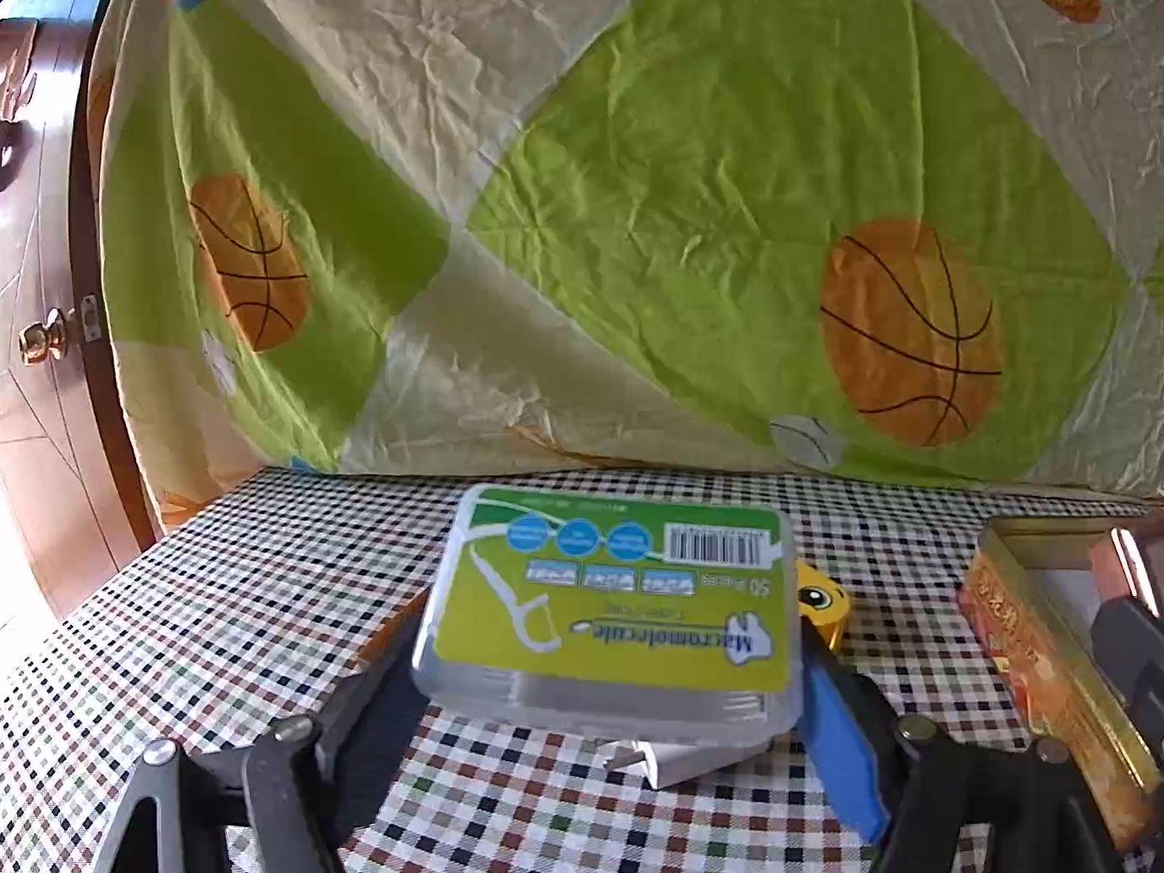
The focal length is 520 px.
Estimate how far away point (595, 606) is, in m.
0.10
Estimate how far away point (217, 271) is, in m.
0.32
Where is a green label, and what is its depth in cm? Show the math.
Position in the image: (642, 593)
Edge pixels: (452, 576), (786, 604)
Size in pixels = sqrt((786 - 452)^2 + (604 - 576)^2) = 335 px
Real size: about 6.9 cm
Depth = focal length * real size / size in pixels = 520 * 6.9 / 335 = 10.7 cm
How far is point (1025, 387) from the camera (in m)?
0.29
